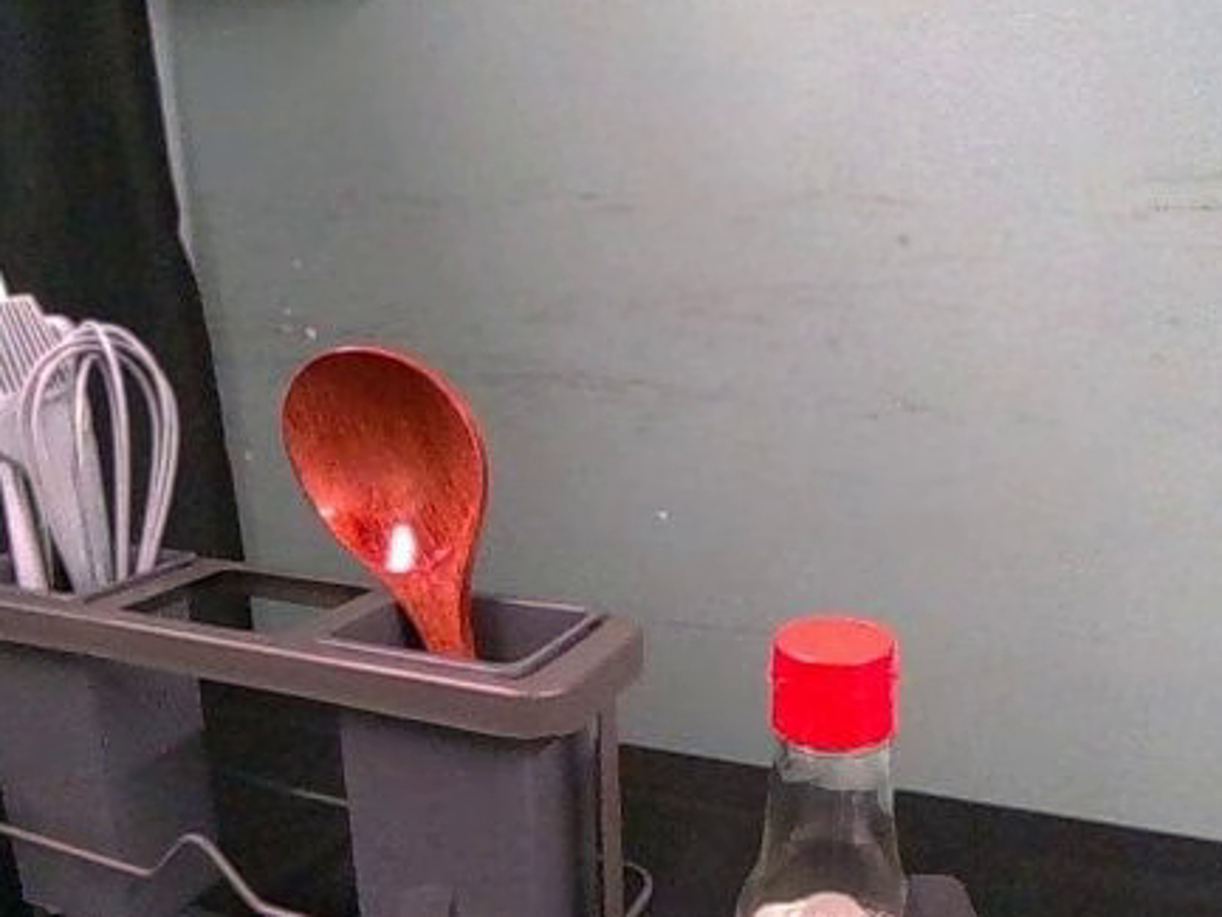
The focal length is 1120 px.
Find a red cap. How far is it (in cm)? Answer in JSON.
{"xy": [828, 661], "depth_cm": 24.9}
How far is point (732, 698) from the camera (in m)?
0.896
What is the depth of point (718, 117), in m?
0.784
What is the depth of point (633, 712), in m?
0.935
